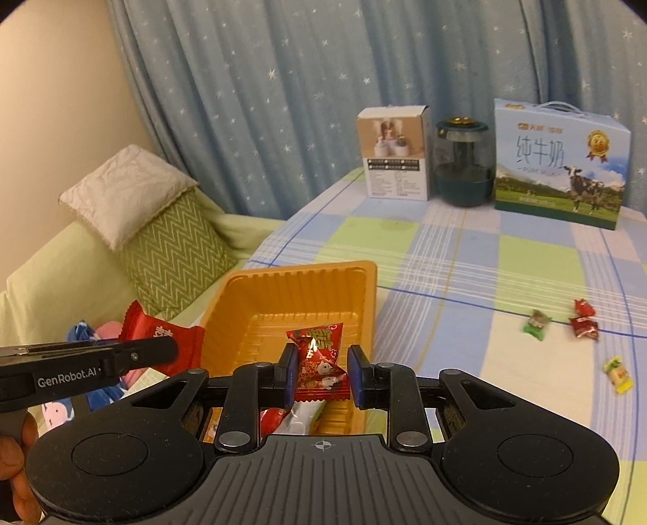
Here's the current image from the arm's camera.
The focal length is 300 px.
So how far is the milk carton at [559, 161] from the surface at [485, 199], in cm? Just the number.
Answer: 17.8
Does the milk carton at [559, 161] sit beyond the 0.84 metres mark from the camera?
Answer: No.
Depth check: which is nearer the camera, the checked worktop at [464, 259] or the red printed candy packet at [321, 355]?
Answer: red printed candy packet
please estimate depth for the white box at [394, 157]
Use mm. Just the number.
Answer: 559
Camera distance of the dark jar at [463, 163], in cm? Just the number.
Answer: 49.2
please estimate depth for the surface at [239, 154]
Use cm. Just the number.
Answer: 108.9
